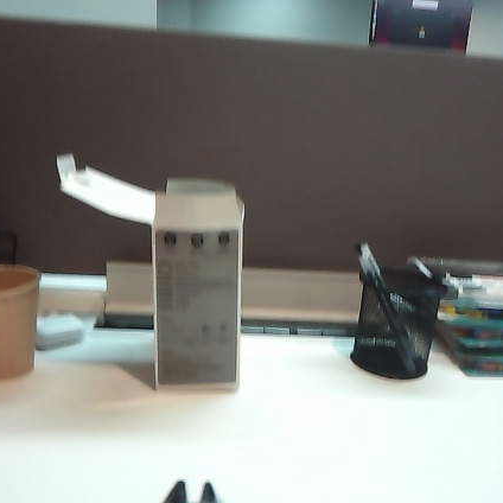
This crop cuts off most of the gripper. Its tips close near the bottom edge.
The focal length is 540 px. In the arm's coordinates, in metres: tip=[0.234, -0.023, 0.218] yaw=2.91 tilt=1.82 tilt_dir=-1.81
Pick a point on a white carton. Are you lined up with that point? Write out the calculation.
White carton: at (193, 220)
Where the gripper would land if lowered straight down: below the picture
Gap right in the picture ~ -0.034 m
Gap up in the picture ~ 0.374 m
Picture right, in the arm's axes = (cos(yaw), sin(yaw)) = (cos(2.91), sin(2.91)) = (-0.973, 0.230)
Picture up, in the arm's axes = (-sin(yaw), cos(yaw)) = (-0.230, -0.973)
Move = gap right * picture right + gap up * picture up = -0.034 * (-0.973, 0.230) + 0.374 * (-0.230, -0.973) = (-0.053, -0.372) m
Target = tip + move = (0.234, -0.023) + (-0.053, -0.372) = (0.181, -0.395) m
Length of the move = sqrt((-0.053)**2 + (-0.372)**2) = 0.376 m
Lined up (within 0.02 m)? 0.376 >= 0.02, so no
